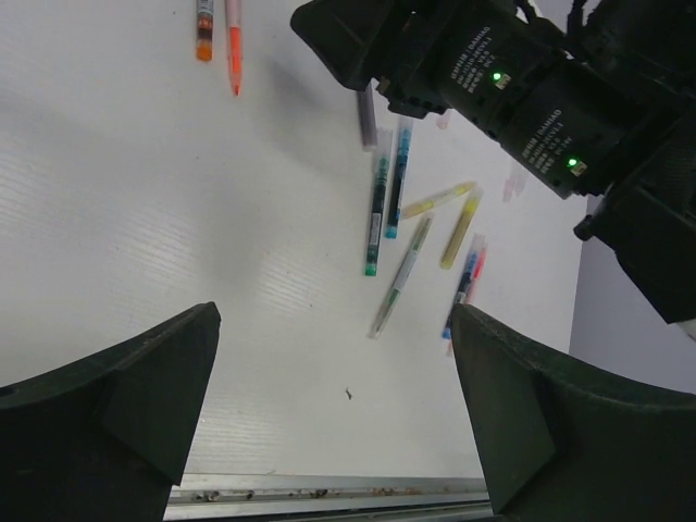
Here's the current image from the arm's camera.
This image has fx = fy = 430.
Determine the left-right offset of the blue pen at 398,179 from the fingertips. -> Right 0.053 metres
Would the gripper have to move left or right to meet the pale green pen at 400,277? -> Right
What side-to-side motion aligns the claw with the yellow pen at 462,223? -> Right 0.138 metres
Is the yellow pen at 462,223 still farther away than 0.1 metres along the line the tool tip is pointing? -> Yes
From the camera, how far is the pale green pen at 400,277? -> 0.422 metres
